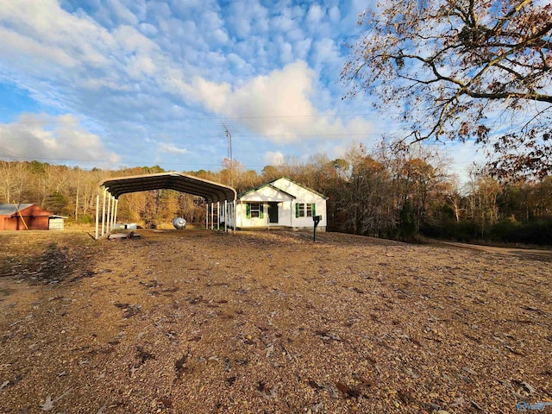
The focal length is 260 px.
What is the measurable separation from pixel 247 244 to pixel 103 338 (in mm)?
7947

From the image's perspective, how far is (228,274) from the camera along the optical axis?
6203 mm

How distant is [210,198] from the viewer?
20.3 m

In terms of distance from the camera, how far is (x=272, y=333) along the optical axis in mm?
3385

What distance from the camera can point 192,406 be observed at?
214 cm

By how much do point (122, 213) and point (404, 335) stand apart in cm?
3826

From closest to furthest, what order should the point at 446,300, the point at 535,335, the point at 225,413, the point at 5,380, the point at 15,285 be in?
the point at 225,413
the point at 5,380
the point at 535,335
the point at 446,300
the point at 15,285

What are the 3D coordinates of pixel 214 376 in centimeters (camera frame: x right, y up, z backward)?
(-60, -165, -253)

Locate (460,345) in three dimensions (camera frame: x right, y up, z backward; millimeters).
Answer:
(2199, -1653, -3109)

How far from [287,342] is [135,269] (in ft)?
16.9

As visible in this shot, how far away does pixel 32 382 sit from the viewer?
2426 millimetres

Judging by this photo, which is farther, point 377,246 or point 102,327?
point 377,246

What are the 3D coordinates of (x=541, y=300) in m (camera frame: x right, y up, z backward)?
(4.68, -1.65, -4.60)

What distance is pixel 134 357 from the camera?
112 inches

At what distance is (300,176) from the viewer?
111 feet

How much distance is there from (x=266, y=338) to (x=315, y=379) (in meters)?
0.92

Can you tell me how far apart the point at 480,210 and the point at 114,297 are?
107 feet

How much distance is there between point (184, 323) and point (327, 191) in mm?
29013

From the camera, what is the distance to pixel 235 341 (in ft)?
10.4

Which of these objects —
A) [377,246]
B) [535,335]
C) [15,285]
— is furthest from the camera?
[377,246]

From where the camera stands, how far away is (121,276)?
6.10m

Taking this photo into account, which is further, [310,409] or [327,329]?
[327,329]
